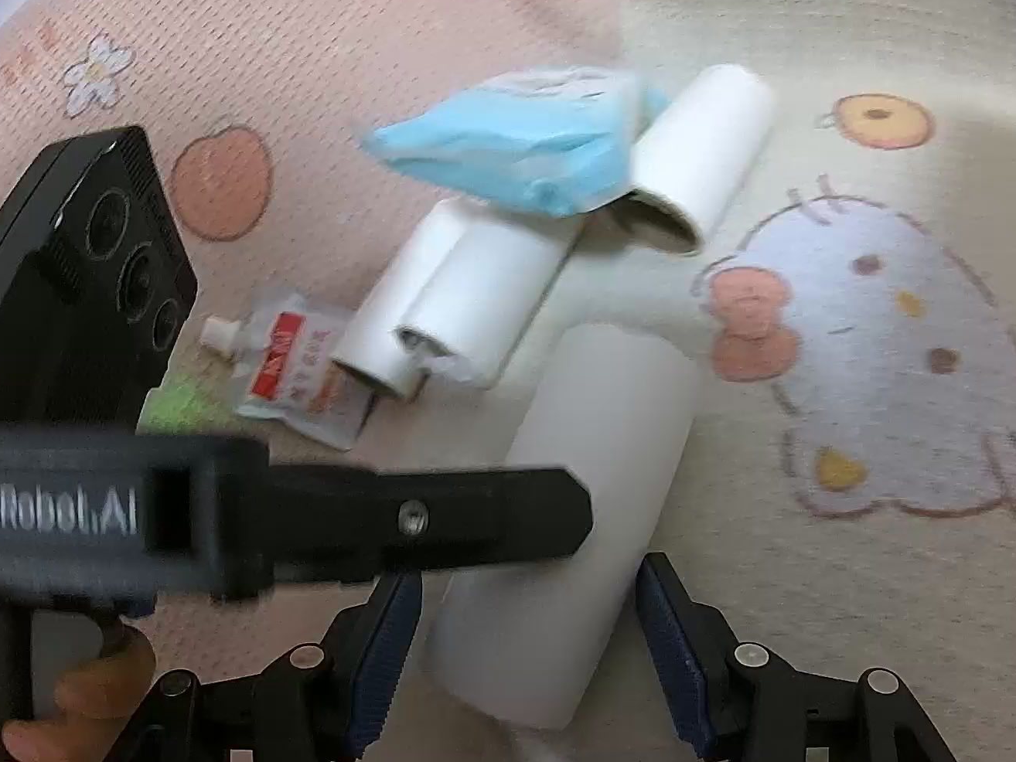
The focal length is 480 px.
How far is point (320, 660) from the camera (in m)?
0.074
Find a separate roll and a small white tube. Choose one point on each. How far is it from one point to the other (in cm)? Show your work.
Separate roll: at (697, 154), depth ~ 16.9 cm
Small white tube: at (474, 311), depth ~ 19.5 cm
Gap across the image ~ 11.7 cm
Depth gap = 19.5 - 16.9 = 2.6 cm
Total distance = sqrt(gap across the image**2 + depth gap**2) = sqrt(11.7**2 + 2.6**2) = 12.0 cm
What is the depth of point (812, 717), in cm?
6.1
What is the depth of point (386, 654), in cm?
8.6
